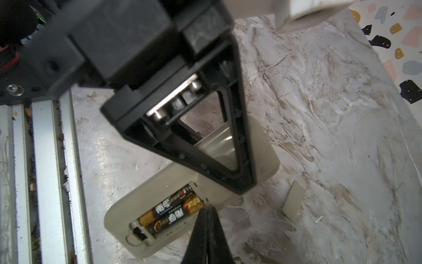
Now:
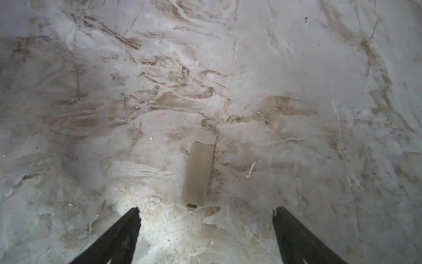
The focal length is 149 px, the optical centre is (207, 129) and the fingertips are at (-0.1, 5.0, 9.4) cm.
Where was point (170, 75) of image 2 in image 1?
[295, 135]
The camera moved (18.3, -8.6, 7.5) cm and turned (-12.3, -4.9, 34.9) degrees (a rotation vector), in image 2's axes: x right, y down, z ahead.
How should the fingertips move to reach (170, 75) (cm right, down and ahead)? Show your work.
Match in image 1: (295, 135)
Lens distortion: small
With the camera's turn undone = (295, 135) rotated by (12.3, 4.9, -34.9) degrees = (294, 42)
Parallax in x = 294 - 170 = 124 px
Pixels from centre = 294 - 207 = 87 px
Depth = (focal length * move right - pixels from centre * move ahead) / parallax = (149 * 18.3 - 87 * 7.5) / 124 = (2726.7 - 652.5) / 124 = 2074.2 / 124 = 16.7 cm
Right of the camera: about -4.2 cm
Down from the camera: about -5.7 cm
From the fingertips = (right, down, depth) - fingertips = (-4.2, -5.7, 16.7) - (-0.1, 5.0, 9.4) = (-4.1, -10.7, 7.3) cm
If I closed now, would that point be between the fingertips? no
